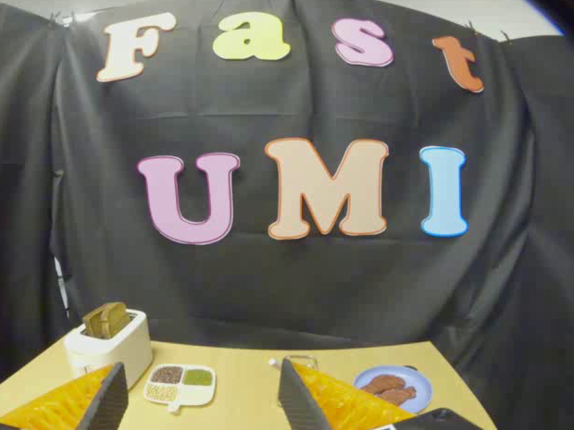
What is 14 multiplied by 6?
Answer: 84
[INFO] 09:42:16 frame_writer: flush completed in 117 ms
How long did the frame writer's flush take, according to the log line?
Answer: 117 ms
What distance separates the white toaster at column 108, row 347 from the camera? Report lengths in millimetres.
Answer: 438 mm
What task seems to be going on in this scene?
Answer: It looks like a food or breakfast preparation task at a table, though nothing is being handled yet.
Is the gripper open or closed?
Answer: Open
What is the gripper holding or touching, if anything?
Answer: The gripper doesn't appear to be holding or touching anything.
